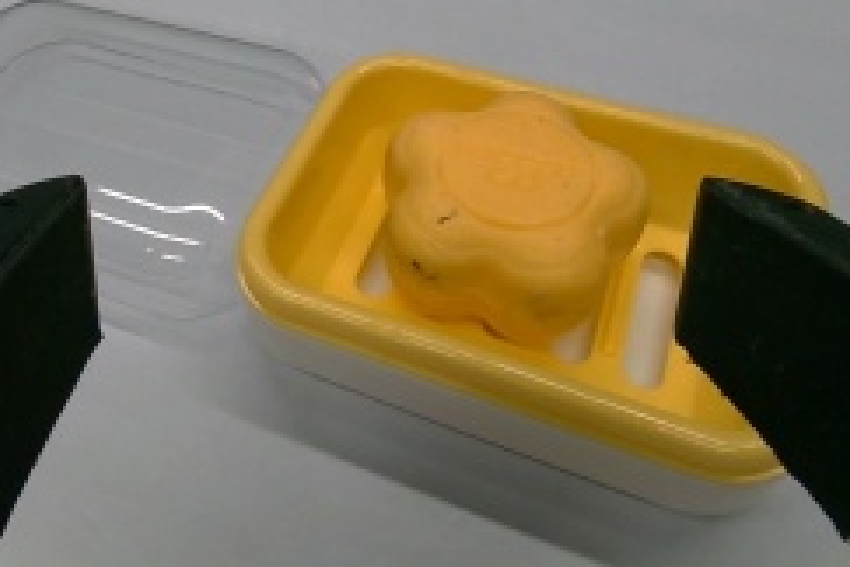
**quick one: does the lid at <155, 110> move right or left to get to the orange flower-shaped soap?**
right

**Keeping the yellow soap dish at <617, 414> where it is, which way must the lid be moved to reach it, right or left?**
right

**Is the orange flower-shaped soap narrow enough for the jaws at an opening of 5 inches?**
yes

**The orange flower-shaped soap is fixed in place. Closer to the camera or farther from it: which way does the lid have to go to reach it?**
closer

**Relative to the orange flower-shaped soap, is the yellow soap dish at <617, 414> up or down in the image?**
down

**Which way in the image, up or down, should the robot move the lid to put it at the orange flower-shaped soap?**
down

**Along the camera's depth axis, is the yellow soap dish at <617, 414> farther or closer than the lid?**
closer

